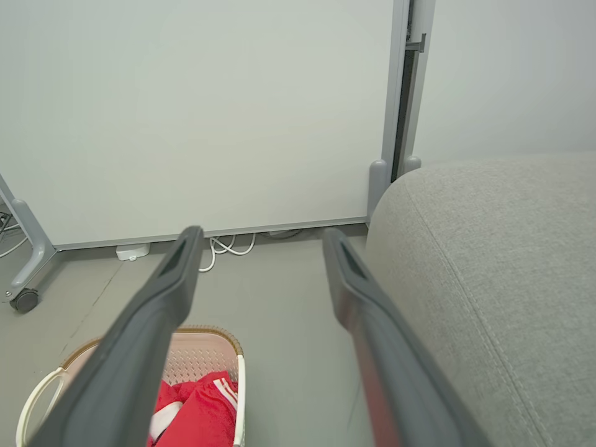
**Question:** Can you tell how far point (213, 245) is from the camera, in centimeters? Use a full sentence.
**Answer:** From the lens, point (213, 245) is about 89.5 cm away.

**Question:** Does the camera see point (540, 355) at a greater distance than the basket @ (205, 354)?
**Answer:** no

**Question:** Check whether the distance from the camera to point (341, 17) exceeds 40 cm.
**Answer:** yes

